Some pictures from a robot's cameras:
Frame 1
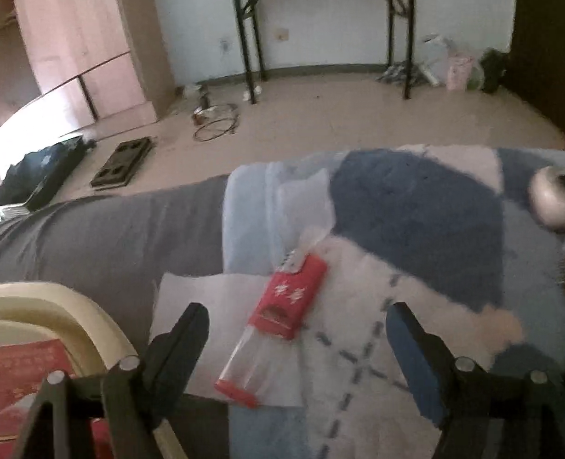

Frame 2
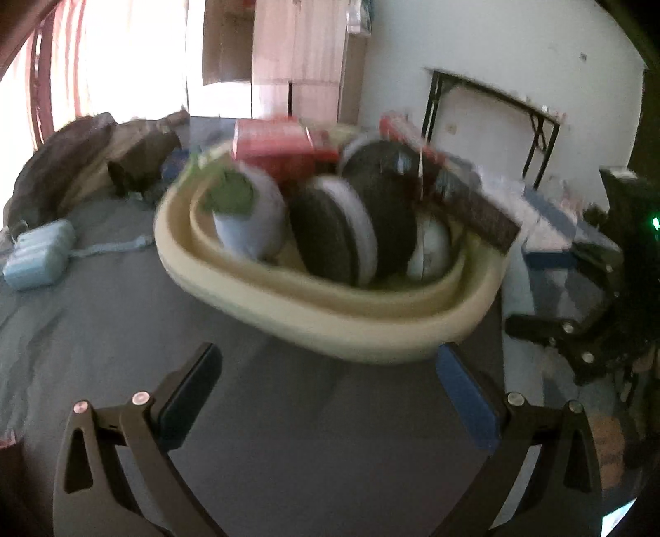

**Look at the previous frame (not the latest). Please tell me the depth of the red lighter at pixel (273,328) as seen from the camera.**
137 mm

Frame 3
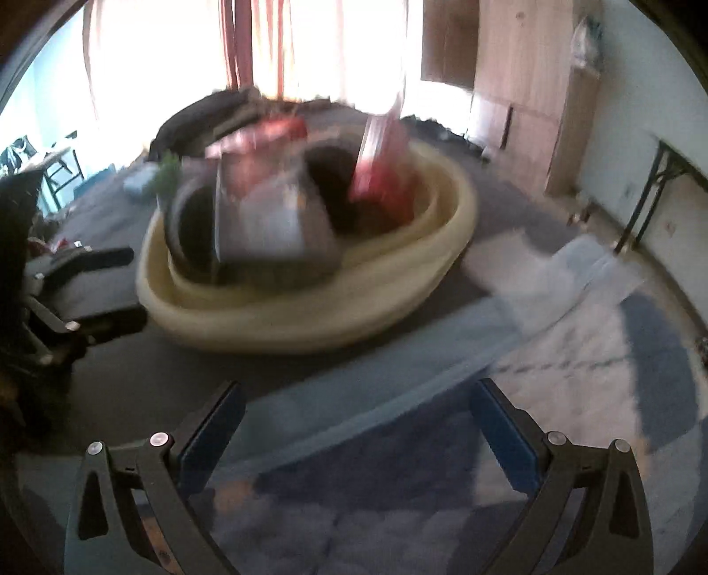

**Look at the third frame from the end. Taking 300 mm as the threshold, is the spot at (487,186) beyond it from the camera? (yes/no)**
no

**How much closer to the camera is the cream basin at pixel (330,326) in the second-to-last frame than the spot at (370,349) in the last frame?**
58 mm

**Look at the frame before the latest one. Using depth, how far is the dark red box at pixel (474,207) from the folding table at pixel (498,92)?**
1727 mm

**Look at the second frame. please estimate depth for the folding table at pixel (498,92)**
1020 mm

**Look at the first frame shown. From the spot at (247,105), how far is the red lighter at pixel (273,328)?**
1571 mm

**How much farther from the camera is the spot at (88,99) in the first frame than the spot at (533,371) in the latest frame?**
1164 mm

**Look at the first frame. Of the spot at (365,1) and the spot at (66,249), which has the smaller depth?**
the spot at (66,249)

